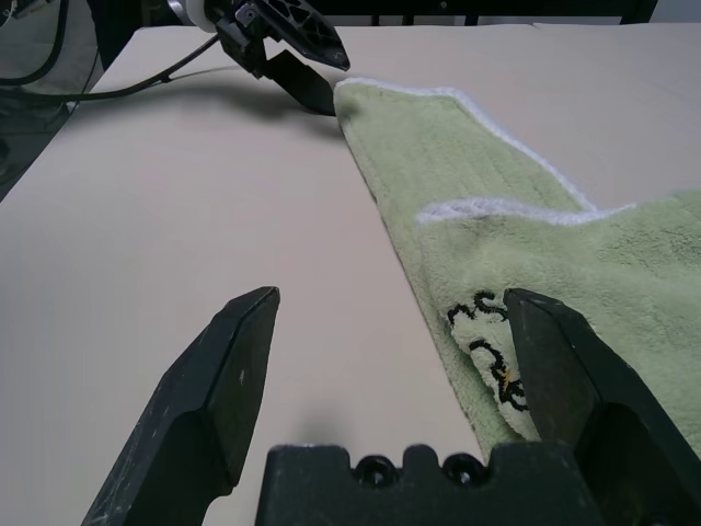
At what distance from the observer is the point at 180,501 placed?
7.4cm

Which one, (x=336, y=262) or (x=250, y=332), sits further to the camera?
(x=336, y=262)

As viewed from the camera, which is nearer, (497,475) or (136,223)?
(497,475)

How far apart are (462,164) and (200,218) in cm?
17.6

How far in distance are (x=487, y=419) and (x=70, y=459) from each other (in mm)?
142

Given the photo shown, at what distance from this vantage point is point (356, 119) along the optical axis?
1.117ft

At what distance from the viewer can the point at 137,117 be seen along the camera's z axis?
0.337m

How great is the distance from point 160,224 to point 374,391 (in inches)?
5.88

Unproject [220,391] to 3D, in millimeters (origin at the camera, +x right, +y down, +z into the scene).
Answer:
(-24, 23, 83)

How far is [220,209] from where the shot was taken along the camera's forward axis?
0.249 meters

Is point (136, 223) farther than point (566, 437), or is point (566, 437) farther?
point (136, 223)

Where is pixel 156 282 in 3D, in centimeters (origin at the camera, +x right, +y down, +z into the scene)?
(-8.9, 0.6, 20.1)

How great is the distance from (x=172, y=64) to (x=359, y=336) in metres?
0.391

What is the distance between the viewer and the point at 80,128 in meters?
0.315

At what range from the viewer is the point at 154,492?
67 mm

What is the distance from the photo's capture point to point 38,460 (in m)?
0.137

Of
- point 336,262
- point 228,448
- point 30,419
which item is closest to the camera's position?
point 228,448

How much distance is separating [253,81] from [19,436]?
14.29 inches

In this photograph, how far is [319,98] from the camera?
366 mm

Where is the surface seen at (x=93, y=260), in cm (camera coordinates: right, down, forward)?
(-12.3, -0.5, 20.8)

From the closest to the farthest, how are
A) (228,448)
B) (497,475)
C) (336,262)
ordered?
(497,475)
(228,448)
(336,262)

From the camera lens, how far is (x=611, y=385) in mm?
79

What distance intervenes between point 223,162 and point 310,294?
0.455 feet
